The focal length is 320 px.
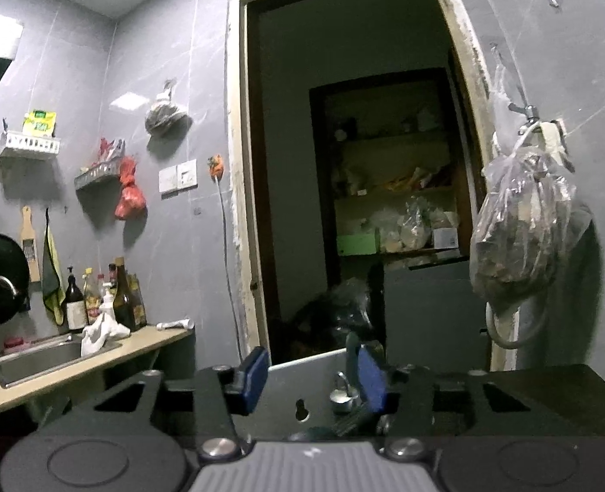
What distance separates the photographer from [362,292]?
72.48 inches

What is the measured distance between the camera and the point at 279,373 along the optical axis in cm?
20.2

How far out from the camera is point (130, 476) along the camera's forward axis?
0.04m

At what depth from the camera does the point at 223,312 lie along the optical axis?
96.9 centimetres

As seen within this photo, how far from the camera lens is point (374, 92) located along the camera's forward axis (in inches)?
79.24

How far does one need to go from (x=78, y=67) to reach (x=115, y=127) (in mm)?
428

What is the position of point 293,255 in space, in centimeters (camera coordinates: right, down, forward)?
(-5.9, 6.4, 208.7)

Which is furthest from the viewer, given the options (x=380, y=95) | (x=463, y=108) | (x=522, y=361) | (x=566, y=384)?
(x=380, y=95)

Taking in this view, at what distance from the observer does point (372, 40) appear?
184.5 centimetres

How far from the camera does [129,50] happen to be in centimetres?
114.0

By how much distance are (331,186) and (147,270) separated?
136.0 centimetres

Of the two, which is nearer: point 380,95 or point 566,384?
point 566,384

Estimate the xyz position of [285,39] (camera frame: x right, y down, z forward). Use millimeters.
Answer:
(-130, -1461, 1920)

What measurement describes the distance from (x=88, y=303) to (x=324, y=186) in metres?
1.55

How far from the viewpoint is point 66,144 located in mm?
1060

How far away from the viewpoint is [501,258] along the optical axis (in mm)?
432

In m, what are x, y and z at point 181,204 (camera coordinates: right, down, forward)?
(-0.402, -0.143, 1.016)

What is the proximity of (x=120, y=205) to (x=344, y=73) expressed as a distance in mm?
1682

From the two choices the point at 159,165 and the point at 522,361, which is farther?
the point at 159,165

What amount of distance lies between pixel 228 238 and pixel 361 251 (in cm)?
116.5

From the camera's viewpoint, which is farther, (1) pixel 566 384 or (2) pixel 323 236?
(2) pixel 323 236

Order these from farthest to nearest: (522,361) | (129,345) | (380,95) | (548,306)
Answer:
(380,95) → (129,345) → (522,361) → (548,306)

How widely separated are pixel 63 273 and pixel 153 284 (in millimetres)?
426
